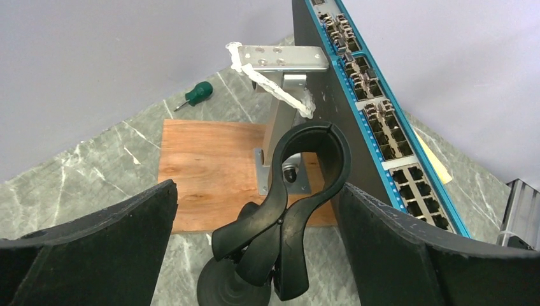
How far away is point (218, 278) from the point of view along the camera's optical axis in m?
0.402

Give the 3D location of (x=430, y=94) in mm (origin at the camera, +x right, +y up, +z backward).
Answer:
(421, 159, -714)

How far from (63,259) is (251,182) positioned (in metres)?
0.434

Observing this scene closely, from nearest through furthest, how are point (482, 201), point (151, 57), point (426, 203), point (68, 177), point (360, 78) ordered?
point (426, 203) < point (360, 78) < point (68, 177) < point (151, 57) < point (482, 201)

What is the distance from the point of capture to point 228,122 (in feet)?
1.900

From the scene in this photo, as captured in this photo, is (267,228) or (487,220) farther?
(487,220)

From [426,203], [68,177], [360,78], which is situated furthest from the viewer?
[68,177]

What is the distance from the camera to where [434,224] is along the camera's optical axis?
20.2cm

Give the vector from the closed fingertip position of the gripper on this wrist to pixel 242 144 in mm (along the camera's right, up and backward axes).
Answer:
(-46, 38, -392)

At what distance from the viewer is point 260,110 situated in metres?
0.618

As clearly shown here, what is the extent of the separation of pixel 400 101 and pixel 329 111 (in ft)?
1.709

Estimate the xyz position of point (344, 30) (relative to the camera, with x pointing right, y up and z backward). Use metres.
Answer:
(0.085, 0.140, -0.309)

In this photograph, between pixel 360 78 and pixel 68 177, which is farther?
pixel 68 177

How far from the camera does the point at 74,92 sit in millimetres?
417

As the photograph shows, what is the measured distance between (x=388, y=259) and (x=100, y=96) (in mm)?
506

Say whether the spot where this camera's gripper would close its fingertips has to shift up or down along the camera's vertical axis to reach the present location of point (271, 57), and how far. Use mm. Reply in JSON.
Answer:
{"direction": "up", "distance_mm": 124}

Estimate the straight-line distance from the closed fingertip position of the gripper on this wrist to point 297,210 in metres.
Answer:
0.024

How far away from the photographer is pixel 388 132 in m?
0.245

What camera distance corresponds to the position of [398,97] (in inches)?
30.48

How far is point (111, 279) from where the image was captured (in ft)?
0.287

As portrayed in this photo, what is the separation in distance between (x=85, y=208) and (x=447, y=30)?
800 mm

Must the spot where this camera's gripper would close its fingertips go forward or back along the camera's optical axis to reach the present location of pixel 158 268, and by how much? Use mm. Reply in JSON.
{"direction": "back", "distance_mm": 23}

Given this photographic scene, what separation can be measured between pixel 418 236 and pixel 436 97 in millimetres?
762

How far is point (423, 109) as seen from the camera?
29.44 inches

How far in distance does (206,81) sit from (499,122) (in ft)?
2.263

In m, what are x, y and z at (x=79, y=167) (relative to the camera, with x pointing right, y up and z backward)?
(-0.316, -0.021, -0.455)

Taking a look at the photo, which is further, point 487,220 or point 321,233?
point 487,220
